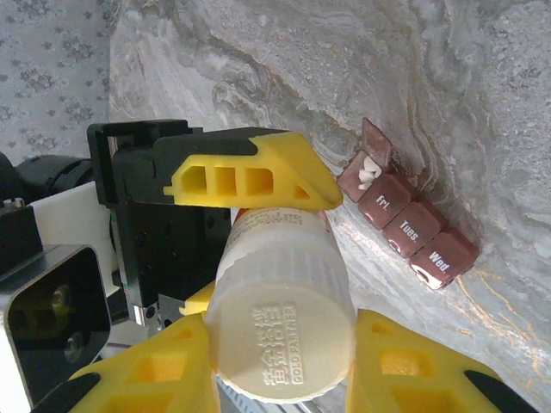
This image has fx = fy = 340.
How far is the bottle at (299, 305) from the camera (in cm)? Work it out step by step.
True size ≈ 3.5 cm
Opposite edges: (209, 305), (352, 305)
Apparent size = 352 − 209 = 143 px
Distance from the camera = focal length × true size ÷ apparent size = 340 × 3.5 ÷ 143 = 8.3 cm
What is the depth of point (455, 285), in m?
0.250
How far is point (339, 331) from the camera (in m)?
0.079
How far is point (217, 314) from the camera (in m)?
0.082
